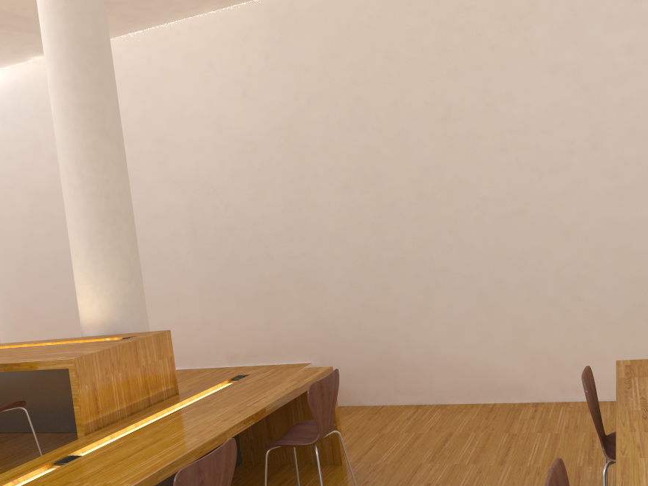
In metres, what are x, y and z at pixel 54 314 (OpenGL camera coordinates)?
(-2.75, -0.73, -6.70)

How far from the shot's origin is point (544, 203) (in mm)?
4693

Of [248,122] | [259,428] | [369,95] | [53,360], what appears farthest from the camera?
[248,122]

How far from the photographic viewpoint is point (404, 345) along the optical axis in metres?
5.20

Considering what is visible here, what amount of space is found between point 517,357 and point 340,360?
143 cm

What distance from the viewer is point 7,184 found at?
6.86 metres

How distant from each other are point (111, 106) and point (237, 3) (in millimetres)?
1837

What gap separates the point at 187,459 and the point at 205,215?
341 centimetres

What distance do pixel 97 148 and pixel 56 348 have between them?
129cm

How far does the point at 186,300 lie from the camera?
237 inches

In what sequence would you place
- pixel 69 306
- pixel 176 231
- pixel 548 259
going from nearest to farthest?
pixel 548 259, pixel 176 231, pixel 69 306

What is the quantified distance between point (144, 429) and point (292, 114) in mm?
3080

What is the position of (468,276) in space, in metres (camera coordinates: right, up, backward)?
(1.09, -0.25, -4.95)

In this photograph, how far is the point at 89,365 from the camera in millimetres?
3317

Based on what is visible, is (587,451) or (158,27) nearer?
(587,451)

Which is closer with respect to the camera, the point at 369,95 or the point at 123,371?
the point at 123,371

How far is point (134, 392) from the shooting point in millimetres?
3580

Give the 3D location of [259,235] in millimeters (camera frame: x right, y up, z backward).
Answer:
(-555, 67, -5667)

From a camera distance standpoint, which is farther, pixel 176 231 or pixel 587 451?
pixel 176 231

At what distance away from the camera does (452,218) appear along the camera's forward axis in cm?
497

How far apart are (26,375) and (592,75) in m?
4.35

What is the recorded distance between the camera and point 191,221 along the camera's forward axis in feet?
19.5

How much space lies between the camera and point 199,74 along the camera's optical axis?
5.81 meters
